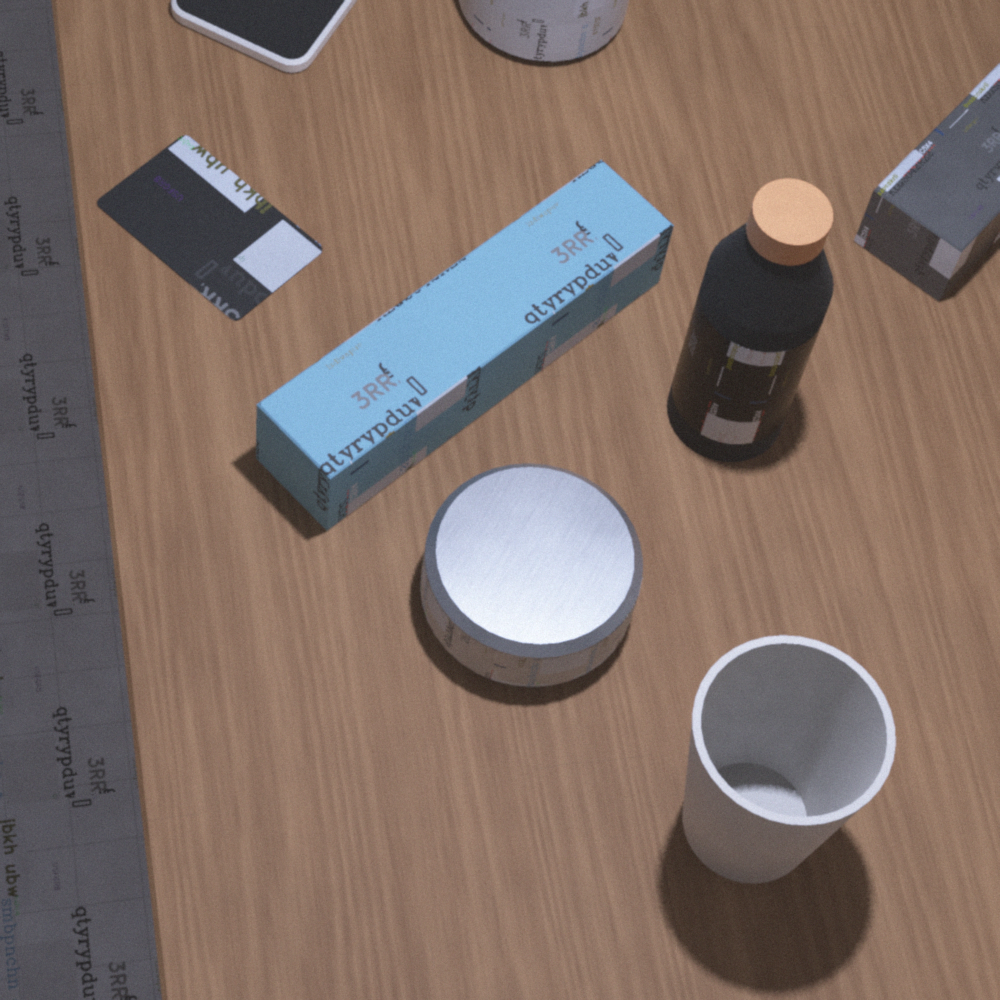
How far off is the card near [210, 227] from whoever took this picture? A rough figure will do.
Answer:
1006 millimeters
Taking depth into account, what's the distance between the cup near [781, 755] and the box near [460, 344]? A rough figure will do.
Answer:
206 millimeters
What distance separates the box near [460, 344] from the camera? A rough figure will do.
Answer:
938 millimeters
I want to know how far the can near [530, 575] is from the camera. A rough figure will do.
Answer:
900 millimeters
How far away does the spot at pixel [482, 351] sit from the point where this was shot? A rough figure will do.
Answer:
938 millimeters
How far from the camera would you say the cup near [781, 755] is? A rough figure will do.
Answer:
895 millimeters
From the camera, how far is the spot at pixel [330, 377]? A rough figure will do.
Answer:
925 millimeters
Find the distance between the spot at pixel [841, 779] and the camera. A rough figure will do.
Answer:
863 millimeters
